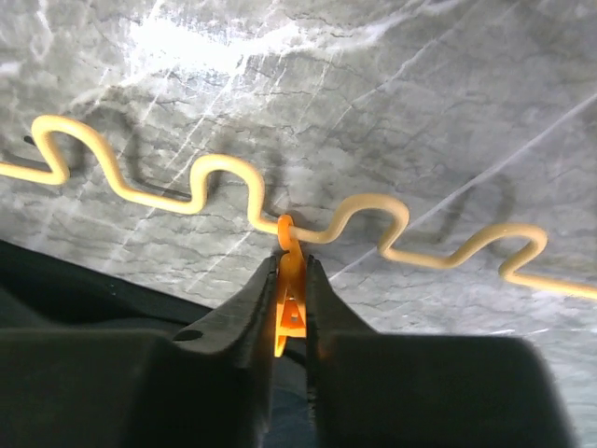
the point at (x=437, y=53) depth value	98 mm.
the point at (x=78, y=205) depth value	143 mm.
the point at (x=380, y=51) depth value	99 mm.
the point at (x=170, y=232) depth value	148 mm.
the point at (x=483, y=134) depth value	111 mm.
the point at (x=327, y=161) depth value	121 mm.
